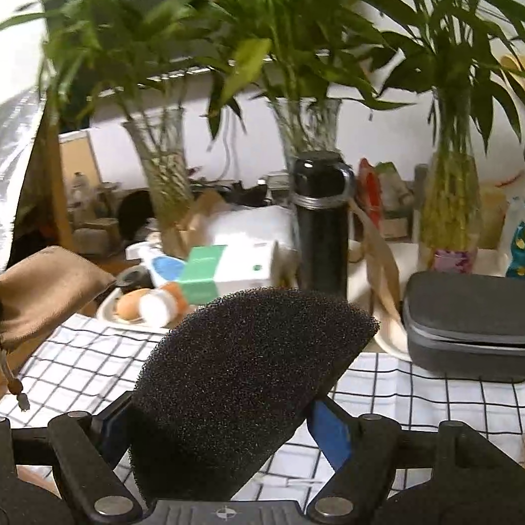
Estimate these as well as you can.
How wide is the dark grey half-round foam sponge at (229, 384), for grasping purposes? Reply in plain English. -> Around 2.1 in, I'd say.
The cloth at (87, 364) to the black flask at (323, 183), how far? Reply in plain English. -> Looks like 15.8 in.
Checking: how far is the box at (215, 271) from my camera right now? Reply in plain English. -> About 19.8 in.
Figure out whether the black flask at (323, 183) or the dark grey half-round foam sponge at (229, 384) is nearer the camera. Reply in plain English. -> The dark grey half-round foam sponge, I think.
